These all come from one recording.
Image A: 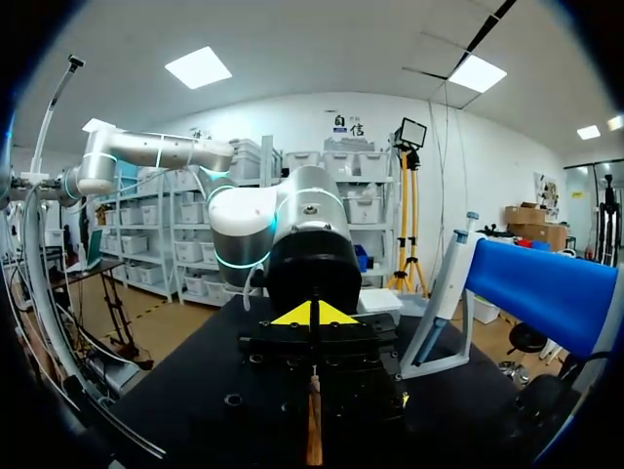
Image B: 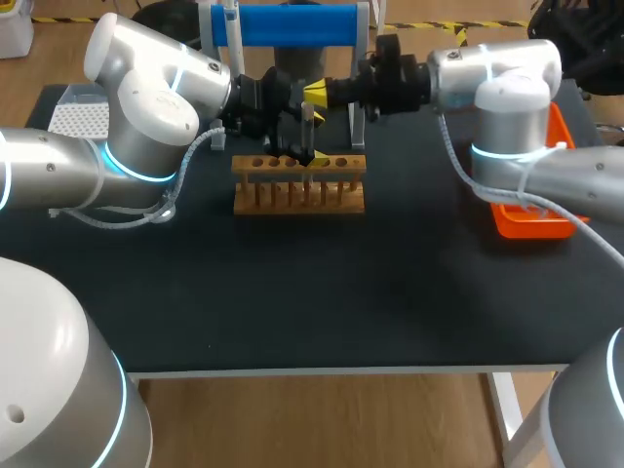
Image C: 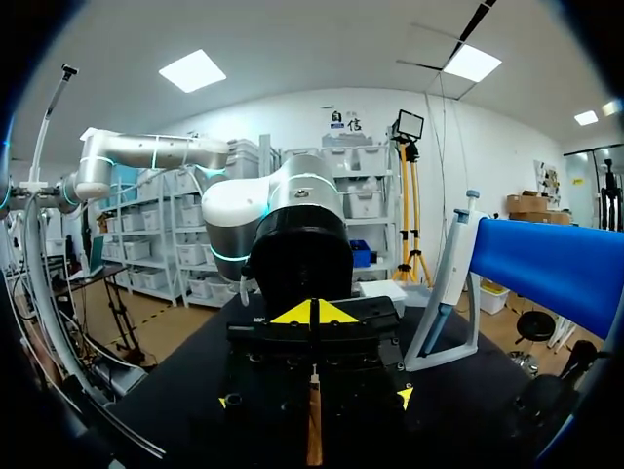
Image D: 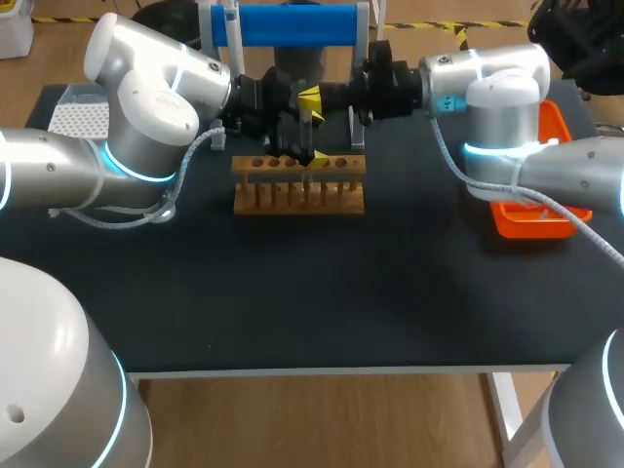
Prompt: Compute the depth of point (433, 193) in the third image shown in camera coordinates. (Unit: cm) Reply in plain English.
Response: The scene depth at point (433, 193) in the third image shown is 221 centimetres.

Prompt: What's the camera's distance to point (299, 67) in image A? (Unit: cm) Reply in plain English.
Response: Point (299, 67) in image A appears at a camera distance of 173 centimetres.

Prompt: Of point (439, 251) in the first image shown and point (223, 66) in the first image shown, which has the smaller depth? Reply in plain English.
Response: Point (439, 251) in the first image shown and point (223, 66) in the first image shown differ in depth, and the closer of them is point (223, 66) in the first image shown.

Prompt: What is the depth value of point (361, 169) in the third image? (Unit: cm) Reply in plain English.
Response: The distance between the camera and point (361, 169) in the third image comes out to 178 centimetres.

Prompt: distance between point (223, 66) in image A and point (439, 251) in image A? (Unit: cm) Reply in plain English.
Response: The distance separating point (223, 66) in image A and point (439, 251) in image A is roughly 330 centimetres.

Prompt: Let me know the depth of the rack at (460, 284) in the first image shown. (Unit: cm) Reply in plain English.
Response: The z-distance from the camera to the rack at (460, 284) in the first image shown is 21 centimetres.

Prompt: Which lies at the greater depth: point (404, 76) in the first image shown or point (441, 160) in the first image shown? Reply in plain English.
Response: Between point (404, 76) in the first image shown and point (441, 160) in the first image shown, the greater distance from the camera belongs to point (441, 160) in the first image shown.

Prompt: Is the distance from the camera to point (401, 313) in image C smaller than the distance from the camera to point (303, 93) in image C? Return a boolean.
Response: True

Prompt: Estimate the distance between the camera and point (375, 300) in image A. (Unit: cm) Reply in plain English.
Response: From the lens, point (375, 300) in image A is about 52 centimetres away.

